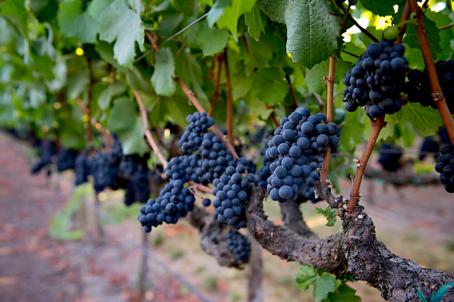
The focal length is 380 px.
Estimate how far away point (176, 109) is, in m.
0.635
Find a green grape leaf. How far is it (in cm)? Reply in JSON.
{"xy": [164, 73], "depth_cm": 51.9}
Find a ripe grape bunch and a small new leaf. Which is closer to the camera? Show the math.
Ripe grape bunch: at (297, 151), depth: about 33.2 cm
Small new leaf: at (316, 281), depth: about 42.3 cm
Compare the depths: 33.2 < 42.3
Answer: ripe grape bunch
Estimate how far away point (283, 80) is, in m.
0.520
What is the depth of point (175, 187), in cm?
46.5
